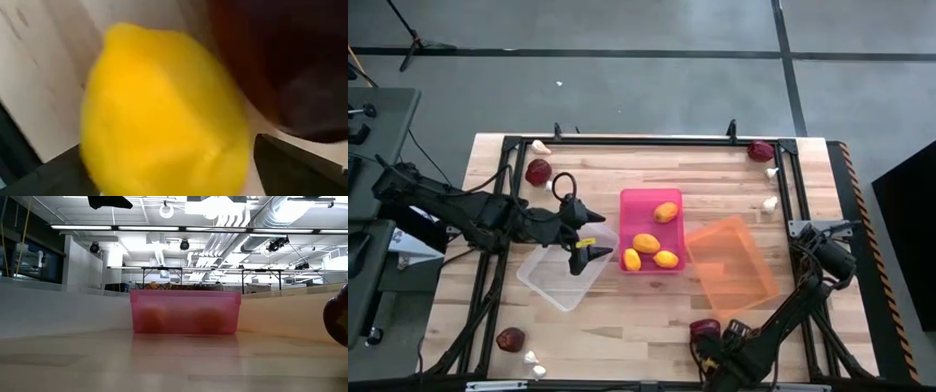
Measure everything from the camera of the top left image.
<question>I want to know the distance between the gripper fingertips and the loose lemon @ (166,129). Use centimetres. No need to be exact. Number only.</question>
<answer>4</answer>
